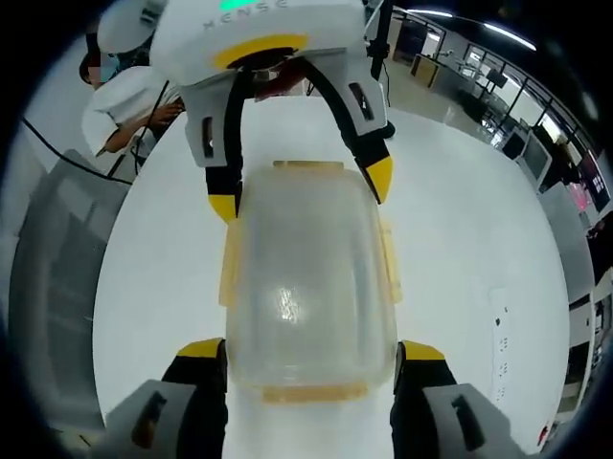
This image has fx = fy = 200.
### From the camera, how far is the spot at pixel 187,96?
About 3.0 in

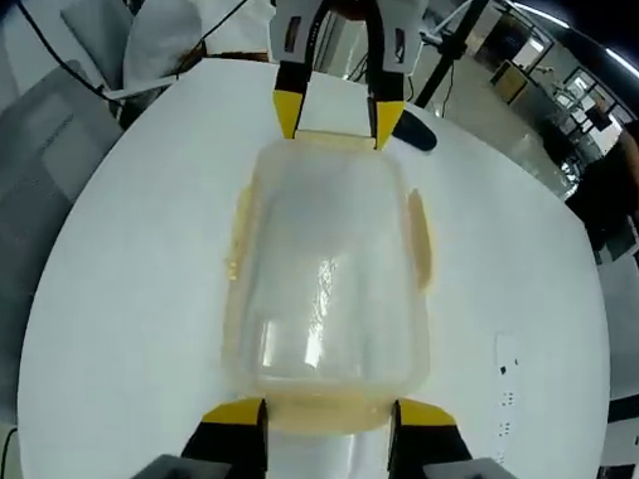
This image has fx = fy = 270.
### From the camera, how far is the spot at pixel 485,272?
About 12.5 in

